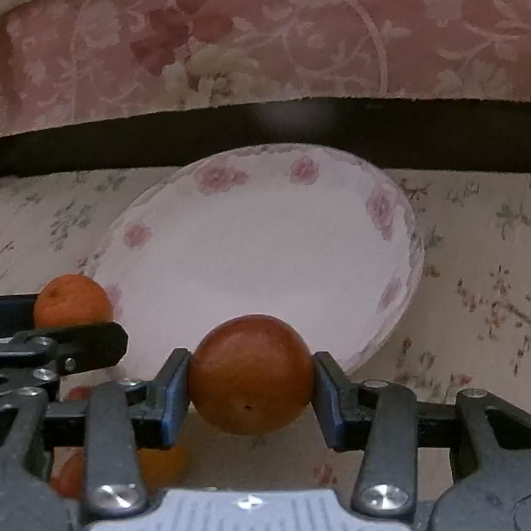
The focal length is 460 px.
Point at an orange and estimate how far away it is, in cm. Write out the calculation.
Pixel: (252, 364)
Edges: (251, 315), (251, 434)
Span in pixels = 434 - 315 = 119 px
Real span ≈ 3.4 cm
Depth = focal length × real span / span in pixels = 460 × 3.4 / 119 = 13.1 cm
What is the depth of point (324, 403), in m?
0.11
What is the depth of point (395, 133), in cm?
27.6
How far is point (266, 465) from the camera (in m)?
0.18
